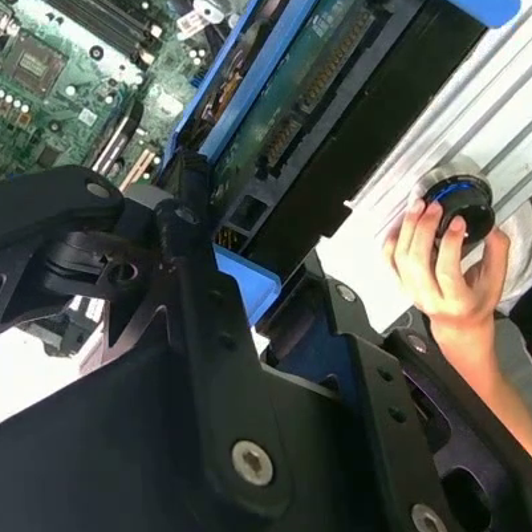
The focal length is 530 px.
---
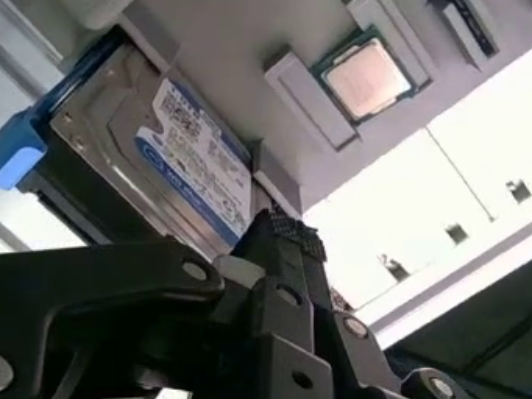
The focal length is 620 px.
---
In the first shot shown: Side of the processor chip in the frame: left.
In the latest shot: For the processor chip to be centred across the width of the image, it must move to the left.
